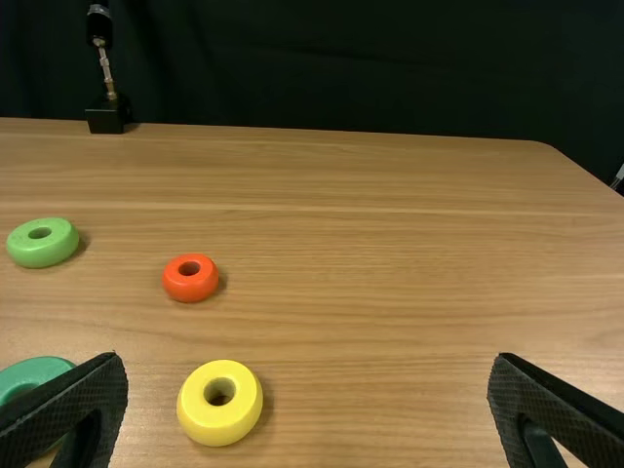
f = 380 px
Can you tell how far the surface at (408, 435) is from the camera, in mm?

~225mm

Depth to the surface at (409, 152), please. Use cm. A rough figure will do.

~56cm

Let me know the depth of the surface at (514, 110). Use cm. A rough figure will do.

~69cm

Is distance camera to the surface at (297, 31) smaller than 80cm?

Yes

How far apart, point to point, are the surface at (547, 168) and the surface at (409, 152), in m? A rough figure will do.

~0.20m

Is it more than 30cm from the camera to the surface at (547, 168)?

Yes

